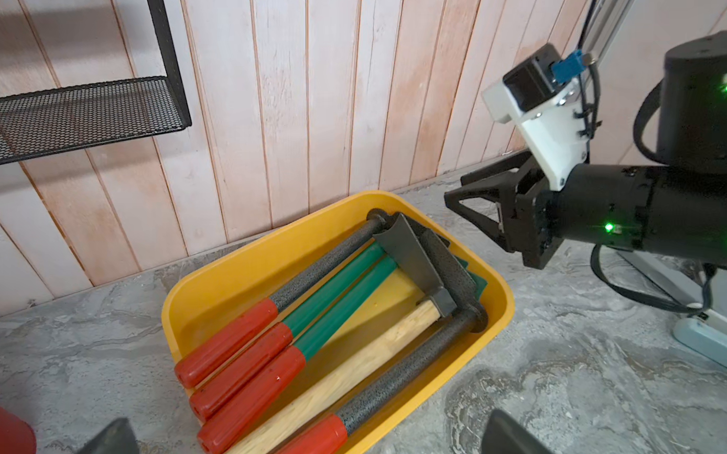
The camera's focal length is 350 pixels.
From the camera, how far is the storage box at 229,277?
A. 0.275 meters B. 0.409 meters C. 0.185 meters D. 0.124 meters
B

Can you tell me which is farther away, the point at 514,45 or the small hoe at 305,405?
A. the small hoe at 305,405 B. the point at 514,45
B

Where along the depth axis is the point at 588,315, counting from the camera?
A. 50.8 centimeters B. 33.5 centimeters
A

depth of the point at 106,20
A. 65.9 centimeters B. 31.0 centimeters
B

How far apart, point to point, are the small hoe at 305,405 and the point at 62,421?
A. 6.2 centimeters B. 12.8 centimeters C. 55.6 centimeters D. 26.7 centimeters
D

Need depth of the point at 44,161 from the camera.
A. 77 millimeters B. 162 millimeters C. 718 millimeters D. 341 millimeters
D

